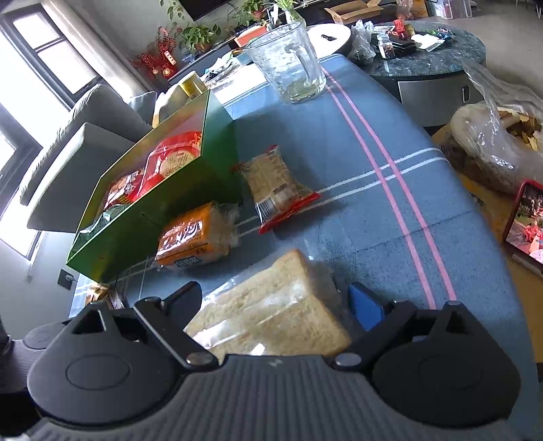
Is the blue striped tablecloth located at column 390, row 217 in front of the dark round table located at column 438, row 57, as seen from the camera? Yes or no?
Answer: Yes
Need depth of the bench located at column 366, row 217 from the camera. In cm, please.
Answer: 17.1 centimeters
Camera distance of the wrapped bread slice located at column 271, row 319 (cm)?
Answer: 11.8 centimeters
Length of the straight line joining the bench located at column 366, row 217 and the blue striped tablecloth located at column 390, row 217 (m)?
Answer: 0.018 meters
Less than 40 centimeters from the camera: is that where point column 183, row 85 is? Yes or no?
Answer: No
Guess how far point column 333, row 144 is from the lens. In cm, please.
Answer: 22.8 centimeters
